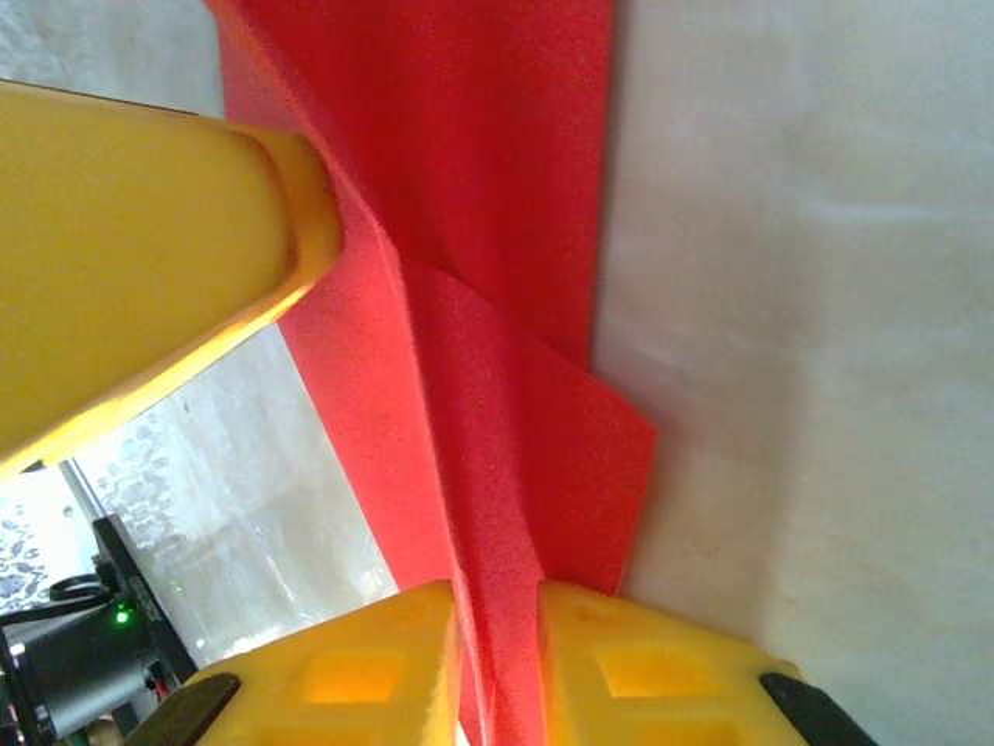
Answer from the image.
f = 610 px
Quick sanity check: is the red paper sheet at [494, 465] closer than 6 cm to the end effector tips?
yes

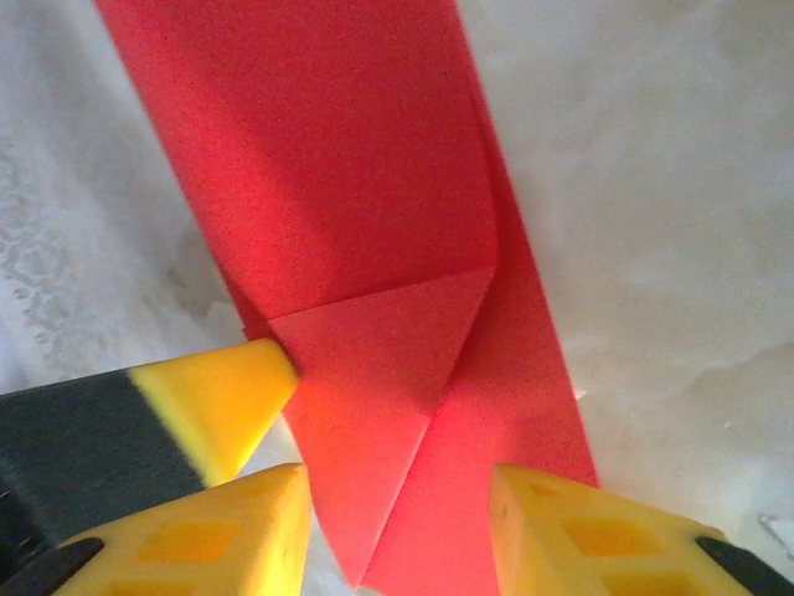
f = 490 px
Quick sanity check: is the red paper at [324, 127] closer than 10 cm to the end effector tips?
yes

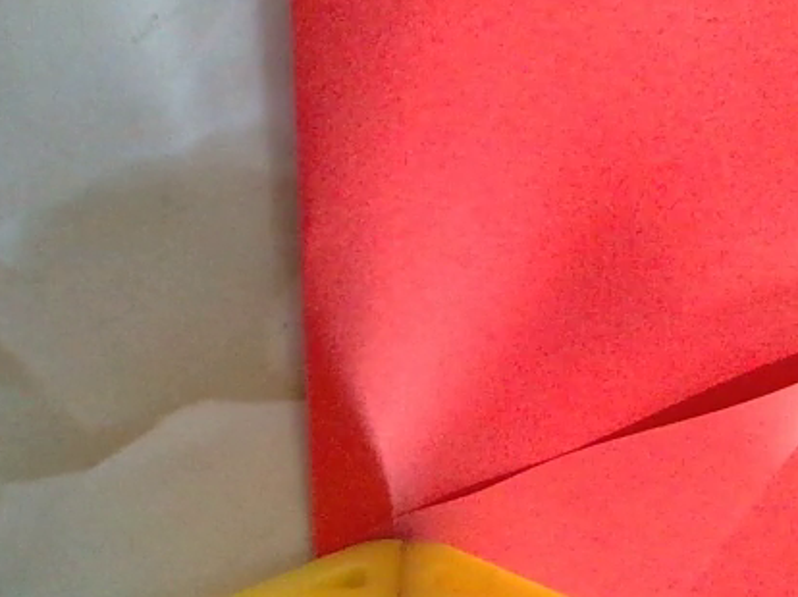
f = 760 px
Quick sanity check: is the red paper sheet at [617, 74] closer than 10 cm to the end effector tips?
yes

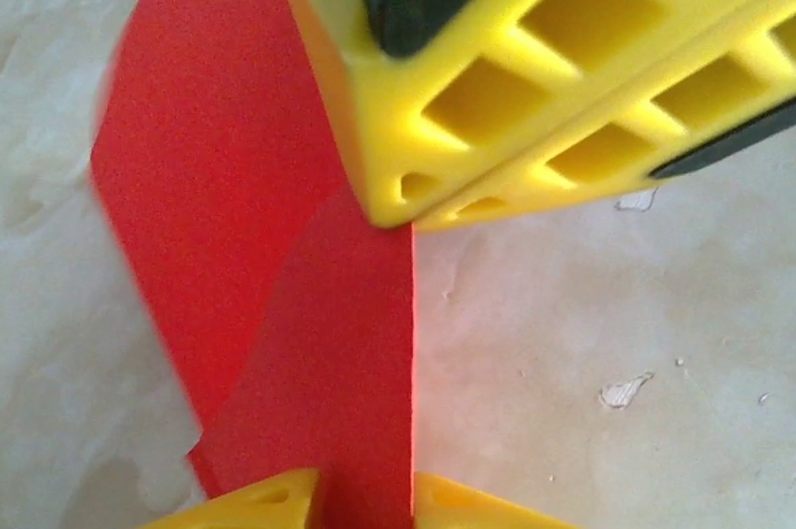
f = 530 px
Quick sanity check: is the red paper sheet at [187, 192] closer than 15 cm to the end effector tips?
yes

